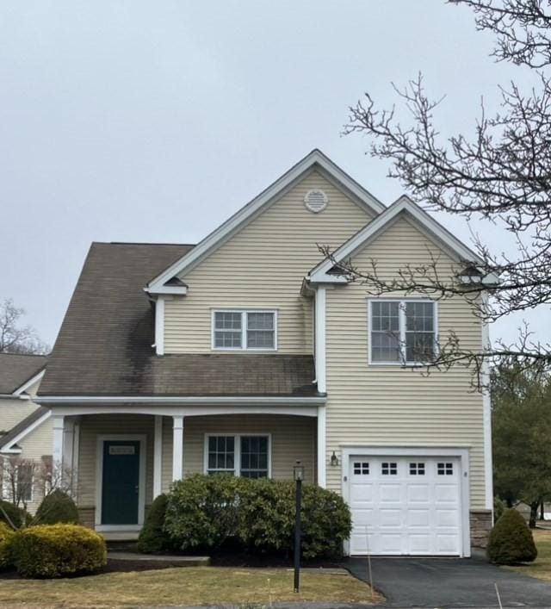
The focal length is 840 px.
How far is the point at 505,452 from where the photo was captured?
3559 cm

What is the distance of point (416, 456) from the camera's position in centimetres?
1805

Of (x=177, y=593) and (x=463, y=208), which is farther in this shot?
(x=177, y=593)

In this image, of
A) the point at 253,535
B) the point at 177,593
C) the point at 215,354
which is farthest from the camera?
the point at 215,354

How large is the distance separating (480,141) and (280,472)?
13.1 m

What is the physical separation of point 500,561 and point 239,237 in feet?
30.2

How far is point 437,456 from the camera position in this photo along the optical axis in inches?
709

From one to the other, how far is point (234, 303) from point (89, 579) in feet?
25.7

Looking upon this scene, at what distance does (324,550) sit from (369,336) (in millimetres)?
4673

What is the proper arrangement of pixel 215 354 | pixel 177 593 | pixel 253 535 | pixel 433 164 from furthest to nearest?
pixel 215 354 → pixel 253 535 → pixel 177 593 → pixel 433 164

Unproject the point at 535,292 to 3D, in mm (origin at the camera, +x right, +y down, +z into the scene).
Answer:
(2439, -113, 7934)

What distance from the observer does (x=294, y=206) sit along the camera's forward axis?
20.5m

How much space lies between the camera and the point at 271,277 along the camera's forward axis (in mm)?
20078

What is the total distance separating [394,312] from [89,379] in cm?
682

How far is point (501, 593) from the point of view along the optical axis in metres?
12.7

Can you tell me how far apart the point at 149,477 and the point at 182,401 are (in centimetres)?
328

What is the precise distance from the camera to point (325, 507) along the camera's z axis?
16.5m

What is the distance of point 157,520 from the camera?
666 inches

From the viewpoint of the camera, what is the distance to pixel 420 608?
37.3 ft

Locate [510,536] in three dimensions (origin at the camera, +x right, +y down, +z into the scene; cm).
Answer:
(456, 449, 1636)

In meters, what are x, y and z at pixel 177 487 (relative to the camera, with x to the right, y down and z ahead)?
(-1.97, 3.68, 17.02)

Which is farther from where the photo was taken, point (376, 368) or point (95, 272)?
point (95, 272)
